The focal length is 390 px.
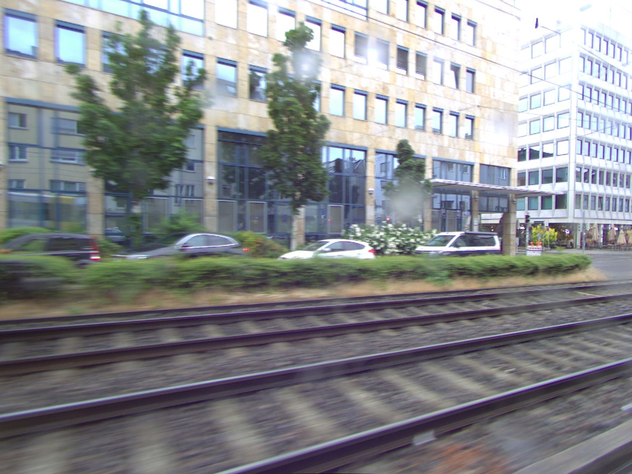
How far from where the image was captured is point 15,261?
393 centimetres

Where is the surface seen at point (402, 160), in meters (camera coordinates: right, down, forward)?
(4.55, -3.89, 20.34)

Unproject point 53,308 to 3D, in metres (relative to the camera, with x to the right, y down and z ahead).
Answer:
(-4.30, 1.12, 6.57)

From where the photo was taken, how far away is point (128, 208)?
49.1 feet

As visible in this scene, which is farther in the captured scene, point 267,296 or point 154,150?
point 154,150

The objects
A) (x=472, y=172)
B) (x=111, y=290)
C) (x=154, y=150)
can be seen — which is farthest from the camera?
(x=472, y=172)

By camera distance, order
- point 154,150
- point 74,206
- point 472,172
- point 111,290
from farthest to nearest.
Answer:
point 472,172 > point 74,206 > point 154,150 > point 111,290

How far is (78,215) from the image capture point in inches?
675

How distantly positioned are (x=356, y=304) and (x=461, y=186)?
2245 cm

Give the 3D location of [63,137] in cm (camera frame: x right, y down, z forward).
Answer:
(-1062, -401, 1682)

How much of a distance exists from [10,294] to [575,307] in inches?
398

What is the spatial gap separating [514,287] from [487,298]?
171 cm

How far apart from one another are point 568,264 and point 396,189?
30.2ft

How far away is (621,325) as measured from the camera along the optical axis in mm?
7175

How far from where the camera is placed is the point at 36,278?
4.10 metres

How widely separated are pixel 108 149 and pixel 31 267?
1194cm

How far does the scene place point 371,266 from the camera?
10.3 meters

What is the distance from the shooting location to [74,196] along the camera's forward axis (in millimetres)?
17129

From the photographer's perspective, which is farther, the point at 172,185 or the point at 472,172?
the point at 472,172

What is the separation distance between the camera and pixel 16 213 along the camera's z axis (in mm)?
4152

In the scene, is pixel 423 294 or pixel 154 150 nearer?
pixel 423 294

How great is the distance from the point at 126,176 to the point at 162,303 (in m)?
9.24

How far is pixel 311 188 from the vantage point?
59.9 feet
